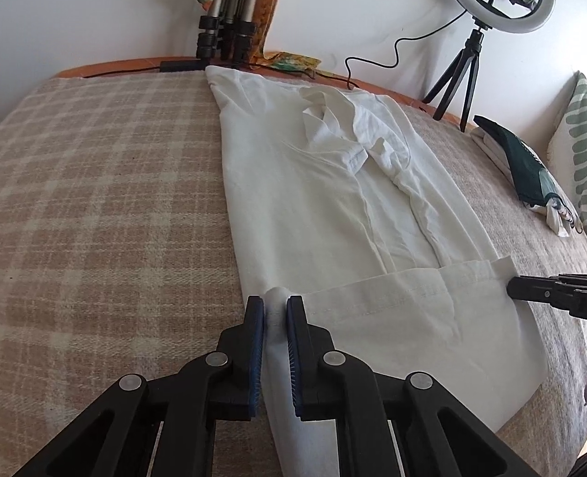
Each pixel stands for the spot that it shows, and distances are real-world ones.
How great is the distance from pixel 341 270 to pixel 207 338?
81mm

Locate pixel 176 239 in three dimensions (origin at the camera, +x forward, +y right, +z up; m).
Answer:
(0.151, -0.067, -0.001)

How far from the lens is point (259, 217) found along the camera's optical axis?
16.6 centimetres

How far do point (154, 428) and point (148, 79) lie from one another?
1.167 ft

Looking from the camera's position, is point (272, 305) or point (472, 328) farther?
point (472, 328)

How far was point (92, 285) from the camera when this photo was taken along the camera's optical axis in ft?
0.392

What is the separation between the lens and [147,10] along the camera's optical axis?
27.2 cm

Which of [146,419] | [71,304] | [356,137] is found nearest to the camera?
[146,419]

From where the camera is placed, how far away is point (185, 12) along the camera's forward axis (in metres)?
0.295

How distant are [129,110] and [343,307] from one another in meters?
0.260

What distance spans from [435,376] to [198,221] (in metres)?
0.164

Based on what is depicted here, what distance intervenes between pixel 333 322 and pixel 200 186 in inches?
4.77

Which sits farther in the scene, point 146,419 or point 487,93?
point 487,93

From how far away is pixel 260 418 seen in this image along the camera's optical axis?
0.105 metres

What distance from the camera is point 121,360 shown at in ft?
0.338

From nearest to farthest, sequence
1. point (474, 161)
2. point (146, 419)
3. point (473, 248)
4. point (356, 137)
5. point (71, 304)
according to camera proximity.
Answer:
point (146, 419) → point (71, 304) → point (473, 248) → point (356, 137) → point (474, 161)

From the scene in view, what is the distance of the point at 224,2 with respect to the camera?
0.264 meters

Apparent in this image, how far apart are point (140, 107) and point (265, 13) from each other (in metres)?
0.222

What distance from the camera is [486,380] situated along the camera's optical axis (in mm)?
132

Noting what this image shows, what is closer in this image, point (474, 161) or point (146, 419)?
point (146, 419)

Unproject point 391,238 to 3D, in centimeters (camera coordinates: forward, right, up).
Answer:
(18.5, 6.7, 0.0)

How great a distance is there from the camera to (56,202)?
0.142 meters

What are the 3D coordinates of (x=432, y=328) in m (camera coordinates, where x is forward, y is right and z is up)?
(0.145, 0.082, -0.053)
